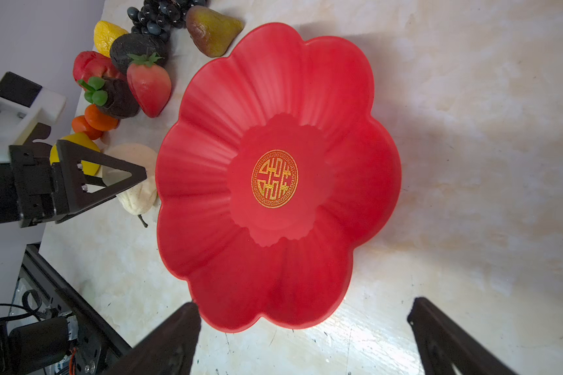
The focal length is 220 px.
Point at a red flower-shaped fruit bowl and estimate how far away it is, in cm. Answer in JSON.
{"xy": [279, 162], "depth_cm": 23.9}
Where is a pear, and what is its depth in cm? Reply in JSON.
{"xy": [214, 29], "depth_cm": 27.1}
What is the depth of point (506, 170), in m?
0.157
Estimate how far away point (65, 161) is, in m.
0.212
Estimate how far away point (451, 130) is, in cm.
17.5
